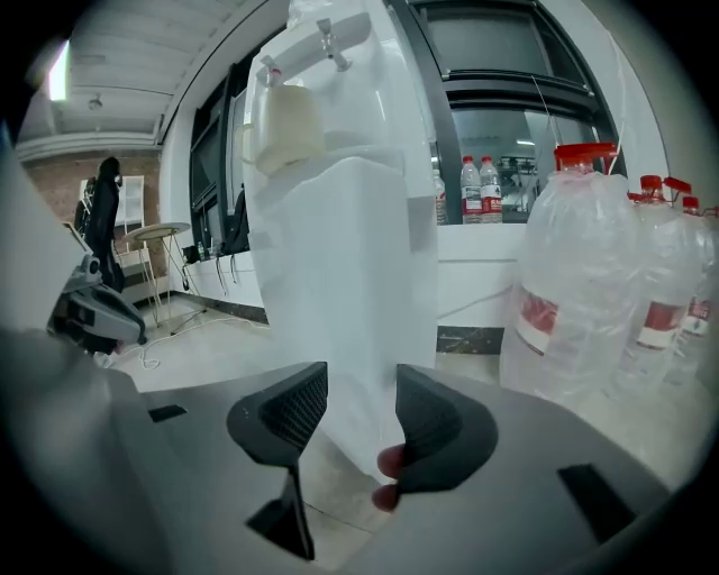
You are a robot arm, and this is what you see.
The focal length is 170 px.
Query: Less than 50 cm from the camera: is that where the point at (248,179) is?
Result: yes
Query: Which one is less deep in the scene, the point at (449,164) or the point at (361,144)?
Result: the point at (361,144)
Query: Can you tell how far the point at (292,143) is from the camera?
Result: 13.4 cm
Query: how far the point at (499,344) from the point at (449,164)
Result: 65.1 cm
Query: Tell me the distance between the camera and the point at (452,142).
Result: 50.9 cm
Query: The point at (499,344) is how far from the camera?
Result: 39.5 cm
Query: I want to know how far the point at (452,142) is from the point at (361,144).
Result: 61.8 cm
